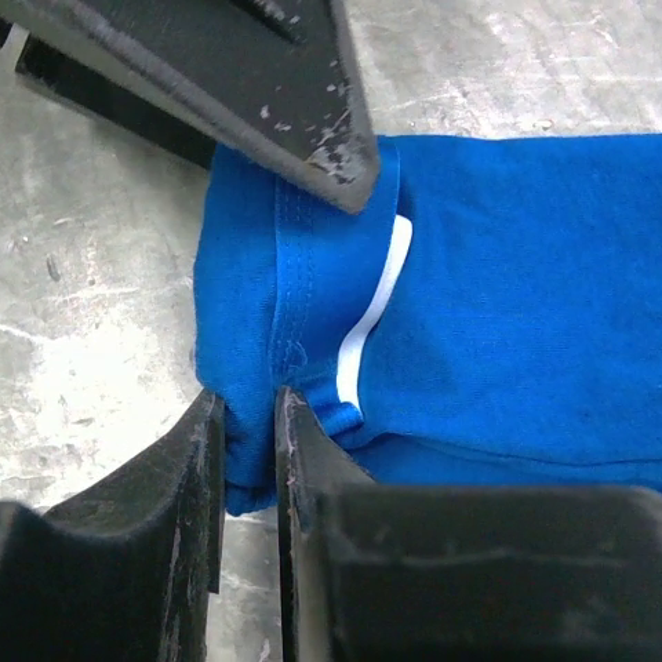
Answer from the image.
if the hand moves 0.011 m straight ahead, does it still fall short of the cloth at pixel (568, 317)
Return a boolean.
True
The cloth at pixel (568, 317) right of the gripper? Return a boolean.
True
